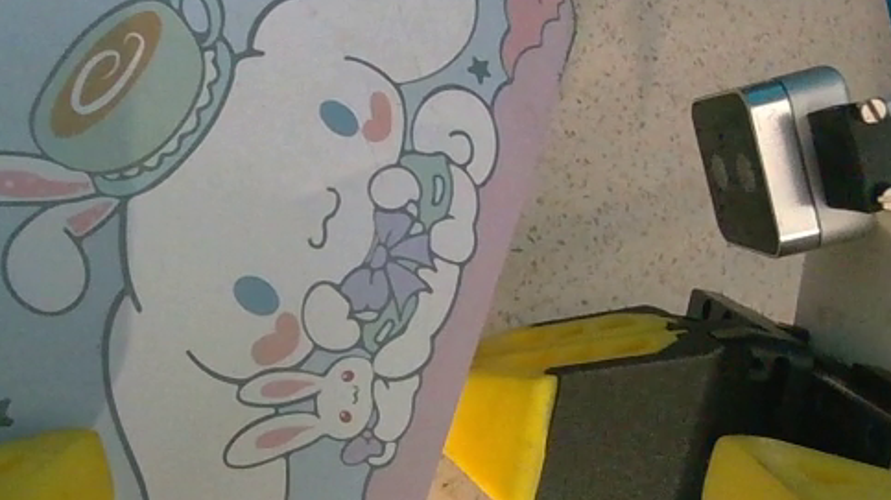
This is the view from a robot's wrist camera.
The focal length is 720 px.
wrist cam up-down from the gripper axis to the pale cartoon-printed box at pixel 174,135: 33 mm up.
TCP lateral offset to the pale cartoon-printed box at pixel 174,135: 36 mm left.
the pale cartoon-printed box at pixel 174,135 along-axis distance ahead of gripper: 35 mm.
